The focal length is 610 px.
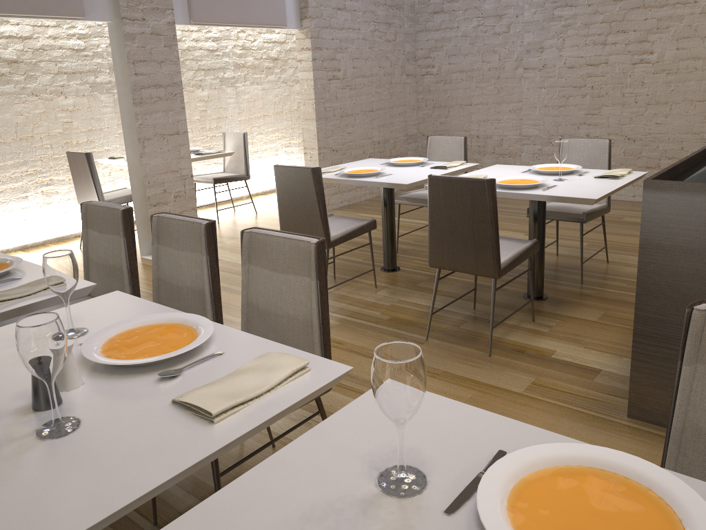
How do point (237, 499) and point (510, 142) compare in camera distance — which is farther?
point (510, 142)

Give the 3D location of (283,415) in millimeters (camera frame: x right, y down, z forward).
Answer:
(-143, 363, 1260)

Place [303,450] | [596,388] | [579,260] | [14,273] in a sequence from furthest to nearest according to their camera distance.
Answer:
[579,260], [596,388], [14,273], [303,450]

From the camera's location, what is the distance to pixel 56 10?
4404 millimetres

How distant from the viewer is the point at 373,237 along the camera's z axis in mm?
5556

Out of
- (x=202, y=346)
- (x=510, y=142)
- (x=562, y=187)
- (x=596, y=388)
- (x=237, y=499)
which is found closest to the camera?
(x=237, y=499)

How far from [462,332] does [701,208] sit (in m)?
1.54

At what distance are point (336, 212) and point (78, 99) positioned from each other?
282 cm

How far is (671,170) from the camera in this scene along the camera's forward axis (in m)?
2.50

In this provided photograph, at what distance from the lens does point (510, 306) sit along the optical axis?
3.75 meters

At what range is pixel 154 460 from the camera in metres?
1.08

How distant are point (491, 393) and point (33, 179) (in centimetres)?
490

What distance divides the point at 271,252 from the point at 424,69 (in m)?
6.22

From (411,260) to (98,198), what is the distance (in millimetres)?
2818

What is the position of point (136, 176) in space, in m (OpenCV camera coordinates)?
(-1.84, -0.54, 5.20)

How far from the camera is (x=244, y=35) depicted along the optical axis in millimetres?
7499

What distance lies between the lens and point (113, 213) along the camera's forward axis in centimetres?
270

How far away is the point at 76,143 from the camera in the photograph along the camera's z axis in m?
6.05

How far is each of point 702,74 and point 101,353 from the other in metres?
6.18

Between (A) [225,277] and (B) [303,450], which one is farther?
(A) [225,277]

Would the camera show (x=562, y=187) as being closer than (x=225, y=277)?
Yes

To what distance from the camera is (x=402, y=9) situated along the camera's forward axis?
7.44m

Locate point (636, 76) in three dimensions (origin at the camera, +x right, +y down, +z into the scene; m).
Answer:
(2.89, -1.65, 6.22)
